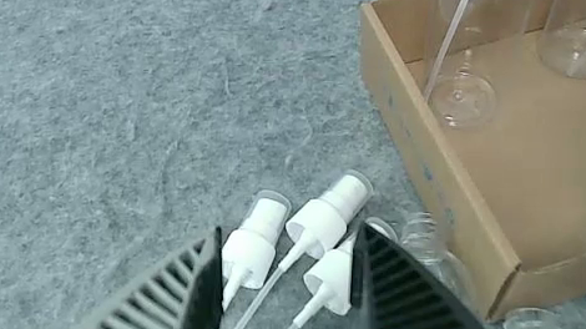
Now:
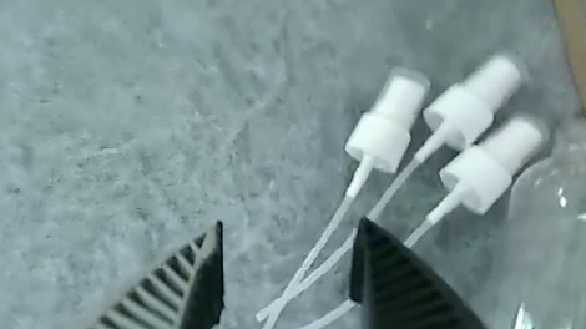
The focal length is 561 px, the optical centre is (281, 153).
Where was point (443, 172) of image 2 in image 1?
[306, 275]
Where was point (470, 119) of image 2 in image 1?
[327, 226]
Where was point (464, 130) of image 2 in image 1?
[322, 238]
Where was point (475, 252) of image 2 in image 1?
out of view
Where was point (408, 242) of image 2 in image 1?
out of view
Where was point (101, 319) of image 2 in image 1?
on the gripper
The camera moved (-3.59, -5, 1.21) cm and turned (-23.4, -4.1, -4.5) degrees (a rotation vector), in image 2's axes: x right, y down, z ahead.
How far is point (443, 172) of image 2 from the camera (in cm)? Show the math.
In image 1: (306, 275)
Lens distortion: small
With the camera's turn undone = (306, 275) rotated by (23.4, 4.1, 4.5) degrees = (346, 46)
Disparity in y = 46 - 172 = -126 px
Pixels from centre = 46 - 153 = -107 px
Depth = (focal length * move down - pixels from centre * move ahead) / disparity = (561 * (-5) - (-107) * 1.21) / (-126) = (-2805 - (-129.47)) / (-126) = -2675.53 / (-126) = 21.2 cm
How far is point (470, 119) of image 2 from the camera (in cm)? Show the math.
In image 1: (327, 226)
Lens distortion: small
With the camera's turn undone = (327, 226) rotated by (23.4, 4.1, 4.5) degrees = (373, -3)
Disparity in y = -3 - 119 = -122 px
Pixels from centre = -3 - 153 = -156 px
Depth = (focal length * move down - pixels from centre * move ahead) / disparity = (561 * (-5) - (-156) * 1.21) / (-122) = (-2805 - (-188.76)) / (-122) = -2616.24 / (-122) = 21.4 cm
